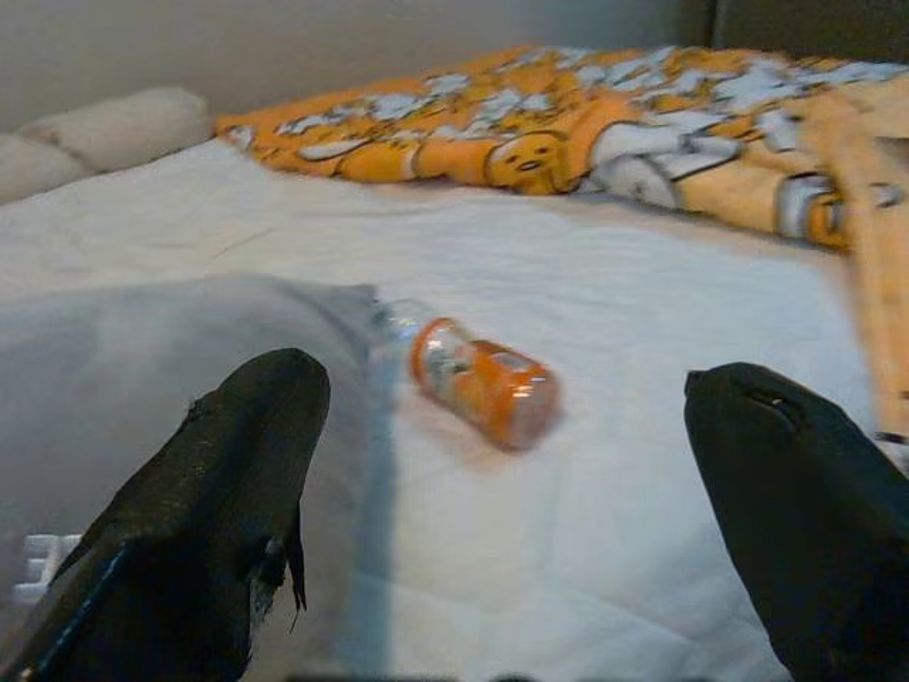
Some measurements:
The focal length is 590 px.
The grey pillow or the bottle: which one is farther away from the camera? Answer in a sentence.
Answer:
Of the grey pillow and the bottle, the one sitting further away is the bottle.
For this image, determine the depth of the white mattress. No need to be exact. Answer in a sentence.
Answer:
The white mattress has a depth from the camera of 316 millimetres.
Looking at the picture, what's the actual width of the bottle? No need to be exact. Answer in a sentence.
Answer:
To grasp the bottle, the gripper must open about 51 millimetres.
